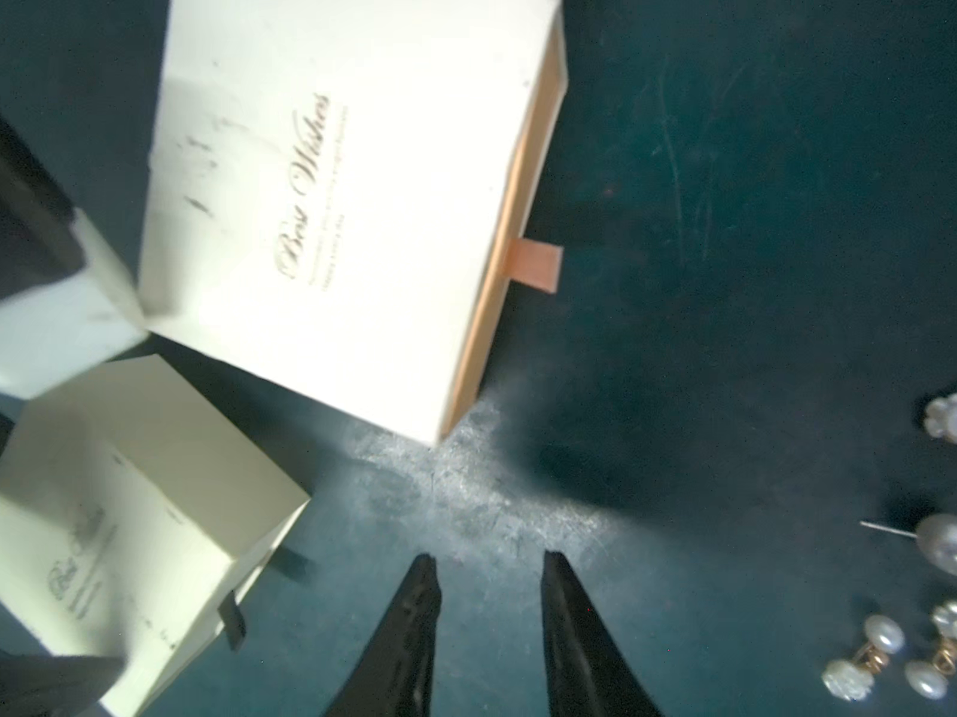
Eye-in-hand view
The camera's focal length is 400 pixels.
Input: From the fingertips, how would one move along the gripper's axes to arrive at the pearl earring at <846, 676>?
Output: Expressed in the hand's own frame, the displacement to the pearl earring at <846, 676> is 10.9 cm right, 4.3 cm down and 0.4 cm forward.
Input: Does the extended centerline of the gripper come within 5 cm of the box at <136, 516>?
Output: no
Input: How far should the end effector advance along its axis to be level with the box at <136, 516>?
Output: Along the tool axis, the box at <136, 516> sits beyond the tool tip by 2.2 cm.
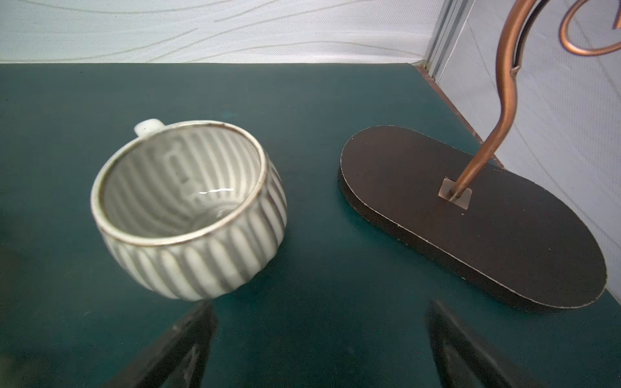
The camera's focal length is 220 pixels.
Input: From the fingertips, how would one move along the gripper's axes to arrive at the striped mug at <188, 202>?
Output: Expressed in the hand's own frame, the displacement to the striped mug at <188, 202> is 9.8 cm left, 0.4 cm up and 8.6 cm forward.
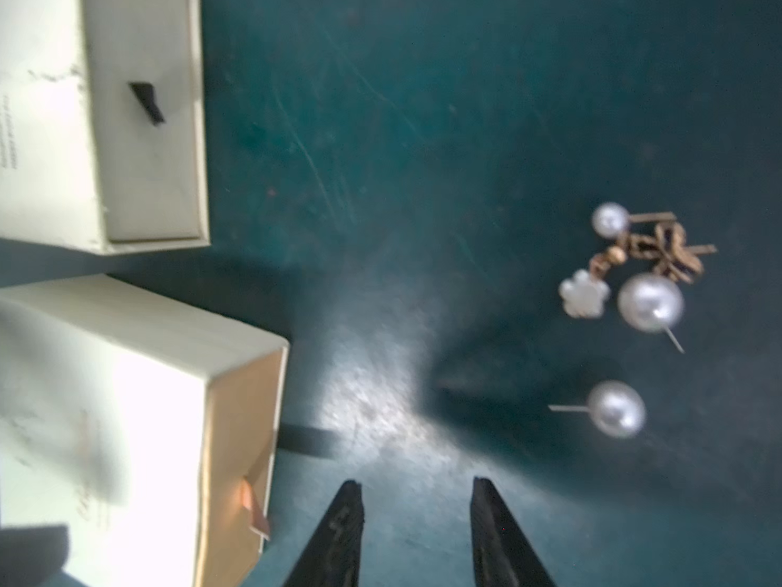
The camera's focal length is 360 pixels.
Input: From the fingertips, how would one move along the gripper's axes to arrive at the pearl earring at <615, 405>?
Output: Expressed in the hand's own frame, the displacement to the pearl earring at <615, 405> is 5.8 cm right, 2.1 cm up and 1.3 cm forward.
